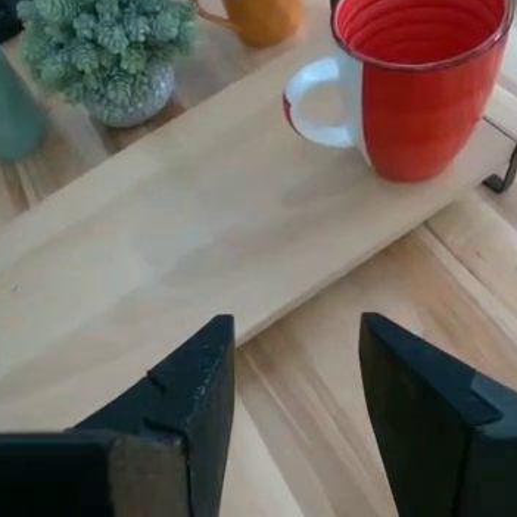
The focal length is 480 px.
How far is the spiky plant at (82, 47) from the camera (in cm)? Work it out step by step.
True size ≈ 13.9 cm
Edges: (22, 47), (192, 47)
Size in pixels = 192 − 22 = 170 px
Distance = focal length × true size ÷ size in pixels = 480 × 13.9 ÷ 170 = 39.2 cm
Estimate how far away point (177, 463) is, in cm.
5.5
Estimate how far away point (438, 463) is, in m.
0.069
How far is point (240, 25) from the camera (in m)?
0.469
